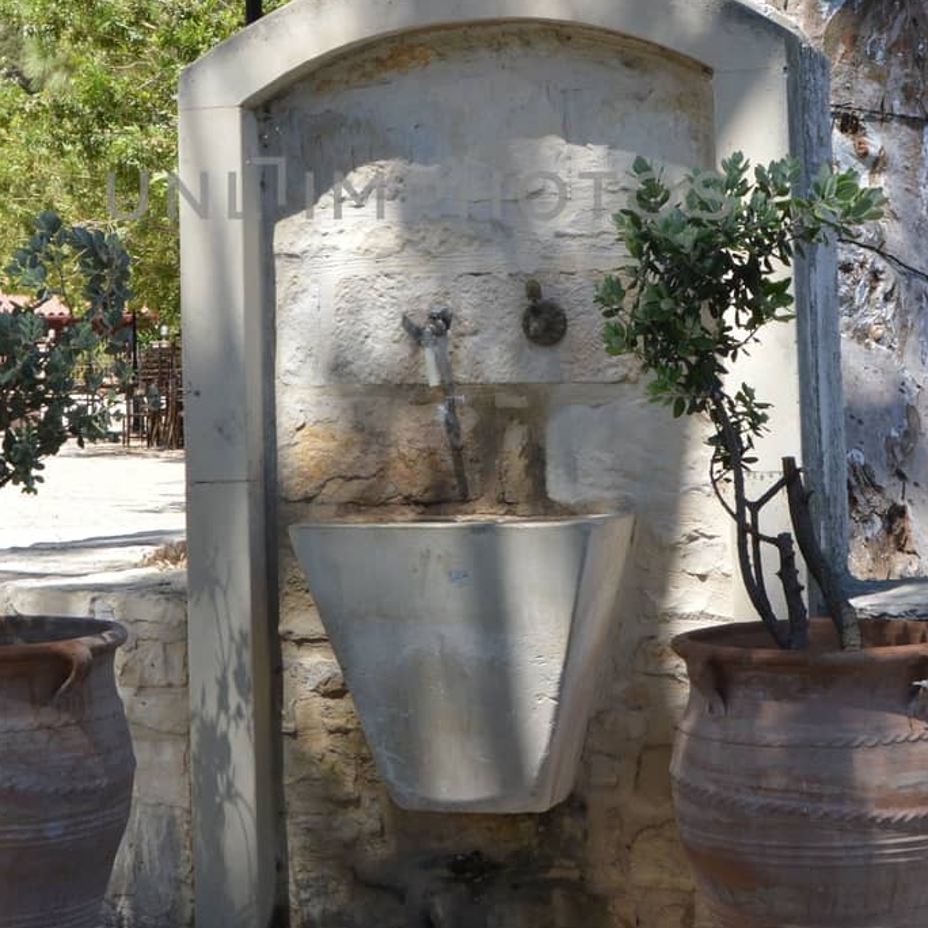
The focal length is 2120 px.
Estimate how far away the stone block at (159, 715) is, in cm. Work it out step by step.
Edge pixels: (126, 714), (188, 714)
True size ≈ 13.4 cm
Size in pixels = 188 − 126 = 62 px
Distance from the camera = focal length × true size / size in pixels = 2120 × 13.4 / 62 = 458.2 cm
